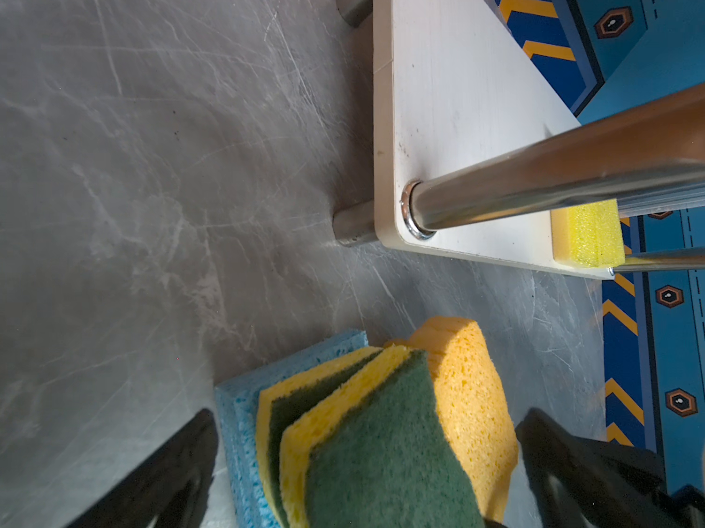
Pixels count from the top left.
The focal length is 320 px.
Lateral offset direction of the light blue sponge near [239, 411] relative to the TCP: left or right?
left
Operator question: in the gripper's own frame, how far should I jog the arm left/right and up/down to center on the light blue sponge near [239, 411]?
left by 5.4 cm; down by 2.8 cm
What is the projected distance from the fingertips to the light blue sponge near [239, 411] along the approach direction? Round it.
~1 inch
